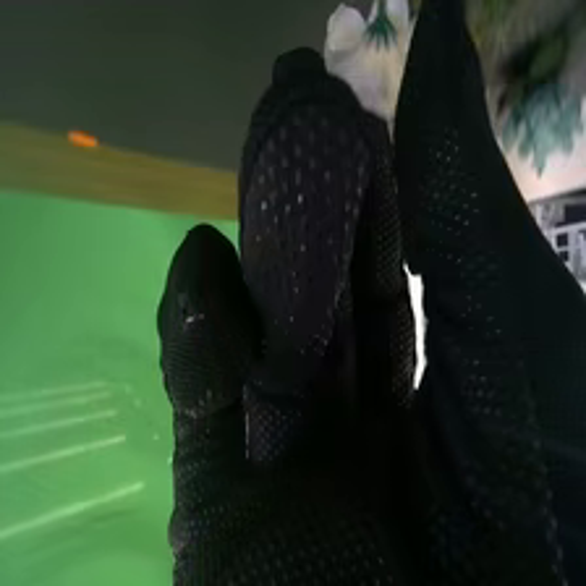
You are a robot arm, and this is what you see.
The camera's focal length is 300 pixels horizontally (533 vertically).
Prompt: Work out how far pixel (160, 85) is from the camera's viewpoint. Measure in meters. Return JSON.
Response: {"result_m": 0.191}

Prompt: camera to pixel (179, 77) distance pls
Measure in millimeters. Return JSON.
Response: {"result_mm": 189}

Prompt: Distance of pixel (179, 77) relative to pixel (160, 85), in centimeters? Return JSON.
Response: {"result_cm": 1.3}

